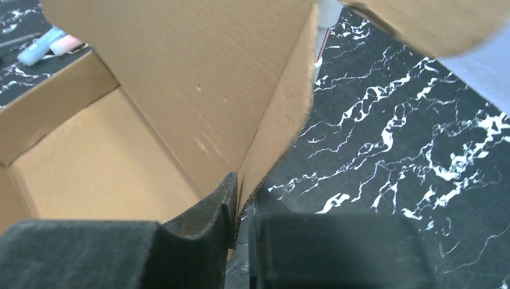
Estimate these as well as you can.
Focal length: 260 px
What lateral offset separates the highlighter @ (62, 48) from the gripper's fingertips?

29.5 cm left

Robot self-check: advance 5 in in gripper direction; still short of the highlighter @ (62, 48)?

Yes

